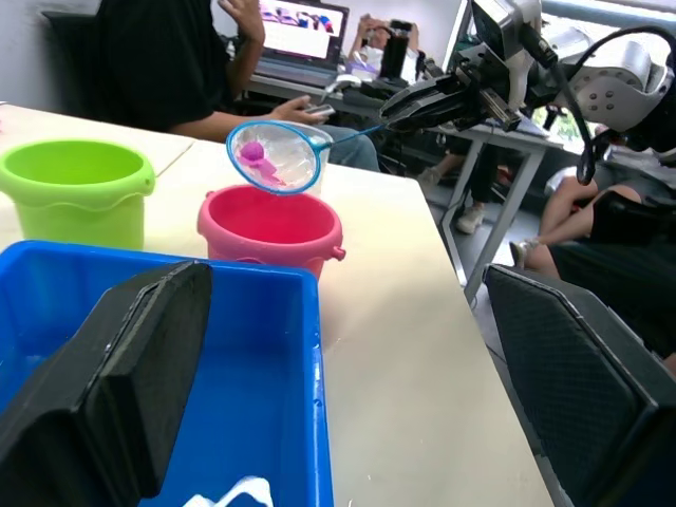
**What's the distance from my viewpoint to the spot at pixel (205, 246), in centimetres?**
That's 43.0 centimetres.

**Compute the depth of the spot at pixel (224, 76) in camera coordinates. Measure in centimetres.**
I'd say 106.1 centimetres.

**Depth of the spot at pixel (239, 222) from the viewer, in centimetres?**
Approximately 36.3 centimetres.

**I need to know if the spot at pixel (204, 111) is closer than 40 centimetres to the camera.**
no

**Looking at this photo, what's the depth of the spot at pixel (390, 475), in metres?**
Depth: 0.254 metres.

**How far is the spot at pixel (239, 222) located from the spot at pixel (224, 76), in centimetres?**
Roughly 83.7 centimetres.

